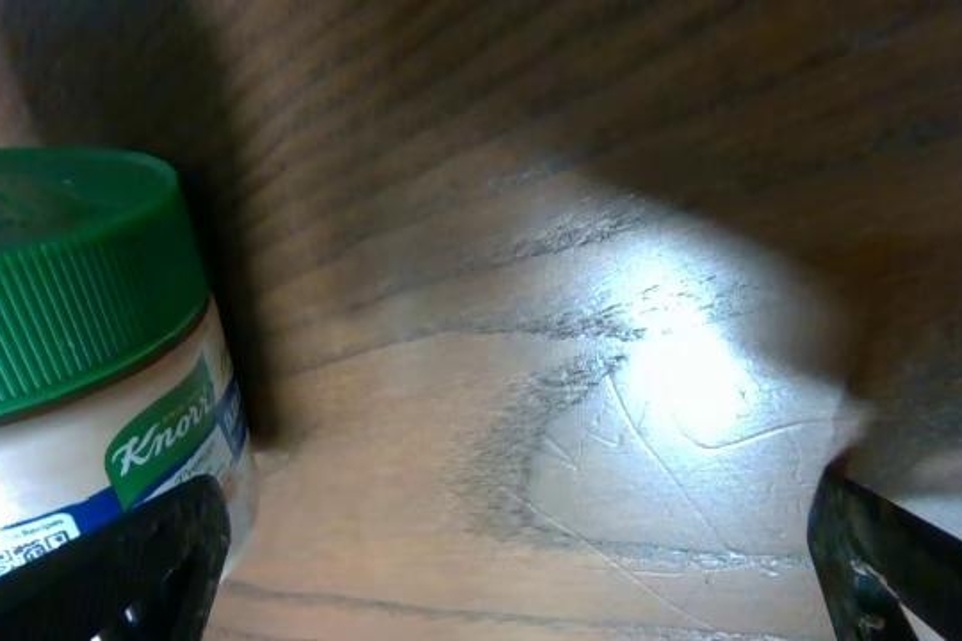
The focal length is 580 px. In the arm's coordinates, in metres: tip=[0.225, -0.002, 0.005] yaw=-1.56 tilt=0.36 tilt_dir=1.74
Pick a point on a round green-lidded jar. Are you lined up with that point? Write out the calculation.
Round green-lidded jar: pixel (95, 415)
Spot straight below the gripper: (549, 449)
Error right in the image ≈ -0.059 m
Error up in the image ≈ 0.023 m
Image right, in the arm's axes = (cos(yaw), sin(yaw)) = (cos(-1.56), sin(-1.56)) = (0.011, -1.000)
Image up, in the arm's axes = (-sin(yaw), cos(yaw)) = (1.000, 0.011)
Move = error right × image right + error up × image up = -0.059 × (0.011, -1.000) + 0.023 × (1.000, 0.011) = (0.022, 0.059) m
Goal = tip + move = (0.225, -0.002) + (0.022, 0.059) = (0.247, 0.057) m
Length of the move = √(0.022² + 0.059²) = 0.063 m
Lined up (within 0.02 m)? 0.063 ≥ 0.02, so no
